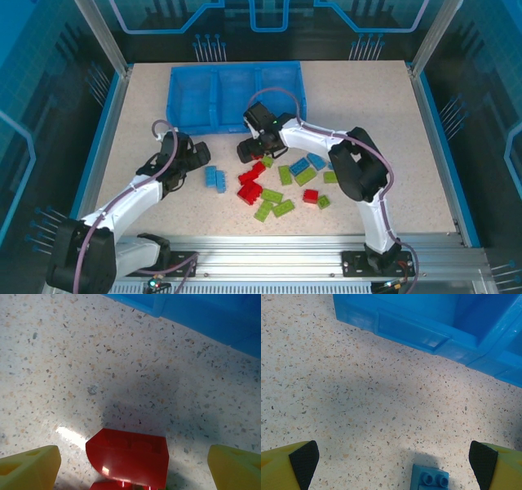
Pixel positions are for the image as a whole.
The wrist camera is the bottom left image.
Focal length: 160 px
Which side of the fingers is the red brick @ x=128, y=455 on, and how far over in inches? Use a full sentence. Relative to the jaws, the side-to-side position of the red brick @ x=128, y=455 is 0.1 inches to the left.
